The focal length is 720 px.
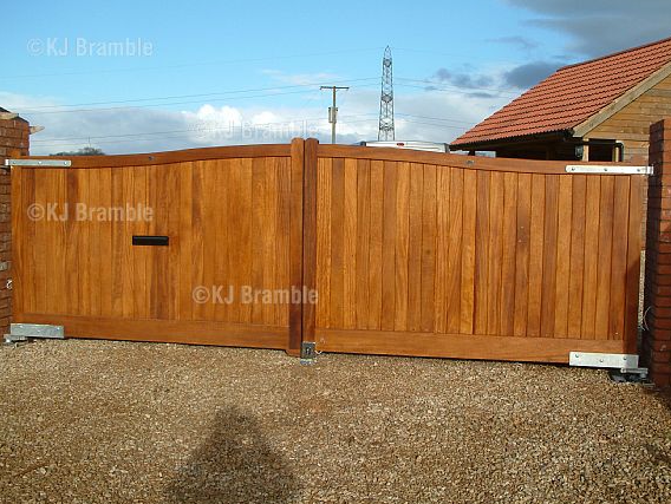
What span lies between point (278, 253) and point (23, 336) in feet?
9.75

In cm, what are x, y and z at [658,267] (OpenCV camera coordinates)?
(279, 13, 620)

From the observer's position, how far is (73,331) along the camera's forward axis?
7.49 m

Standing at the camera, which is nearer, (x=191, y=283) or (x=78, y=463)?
(x=78, y=463)

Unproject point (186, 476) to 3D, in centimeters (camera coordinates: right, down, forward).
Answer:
(-91, 137, 436)

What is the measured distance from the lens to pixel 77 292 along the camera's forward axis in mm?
7492

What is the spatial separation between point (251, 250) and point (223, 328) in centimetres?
82

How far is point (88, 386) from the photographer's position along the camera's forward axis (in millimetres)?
6056

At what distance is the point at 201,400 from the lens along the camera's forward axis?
5.72 m

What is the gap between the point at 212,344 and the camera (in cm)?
713

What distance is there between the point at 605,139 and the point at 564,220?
10551 millimetres

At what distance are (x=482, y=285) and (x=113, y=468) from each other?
3.73m

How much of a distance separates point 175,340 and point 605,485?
14.4 feet

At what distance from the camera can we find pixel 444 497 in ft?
13.5

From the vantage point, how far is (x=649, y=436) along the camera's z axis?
5085 mm

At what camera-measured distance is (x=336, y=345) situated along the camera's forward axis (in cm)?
688

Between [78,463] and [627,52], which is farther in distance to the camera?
[627,52]

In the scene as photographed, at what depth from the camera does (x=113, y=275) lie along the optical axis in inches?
291

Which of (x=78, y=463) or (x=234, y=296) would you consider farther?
(x=234, y=296)

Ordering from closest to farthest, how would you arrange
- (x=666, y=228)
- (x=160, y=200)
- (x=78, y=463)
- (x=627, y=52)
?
(x=78, y=463) → (x=666, y=228) → (x=160, y=200) → (x=627, y=52)

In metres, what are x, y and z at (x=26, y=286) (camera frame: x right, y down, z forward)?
(-3.28, 0.36, 7.61)

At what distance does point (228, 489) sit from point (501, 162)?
398cm

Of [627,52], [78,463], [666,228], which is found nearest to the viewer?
[78,463]
